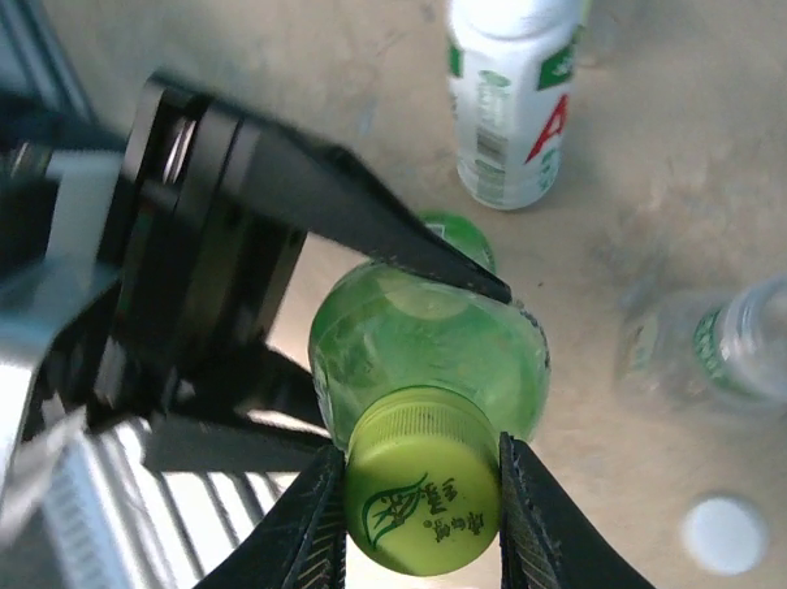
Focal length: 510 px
Based on the wrist camera, what up or down move of the end effector aligns it with the translucent green bottle seen at column 429, row 367, in mm?
Up: 3 millimetres.
left or right to line up w/ the white bottle seen at column 510, row 33?
Right.
In the picture from the camera on the wrist, what's the up/down difference between the white bottle seen at column 510, row 33 and the gripper's direction line, in mm?
Up: 72 millimetres.
Fingertips to the yellow-green cap seen at column 423, row 475: how far, in mm?
Roughly 13 millimetres.
